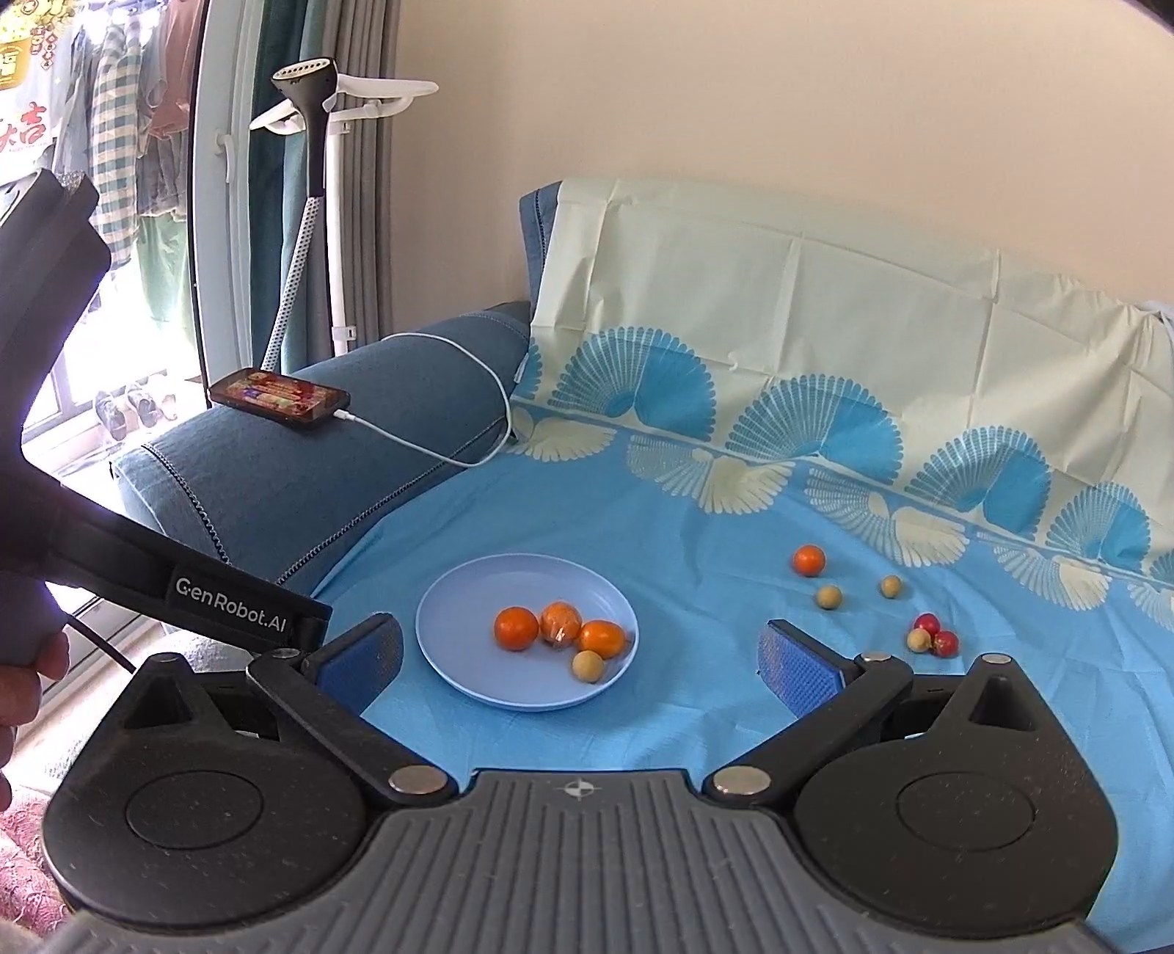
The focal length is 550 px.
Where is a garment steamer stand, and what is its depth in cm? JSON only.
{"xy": [385, 97], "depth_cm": 71.3}
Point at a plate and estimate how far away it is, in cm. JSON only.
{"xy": [458, 610], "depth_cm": 50.6}
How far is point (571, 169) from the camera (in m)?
0.940
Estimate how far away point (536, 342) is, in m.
0.881
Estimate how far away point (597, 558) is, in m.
0.616
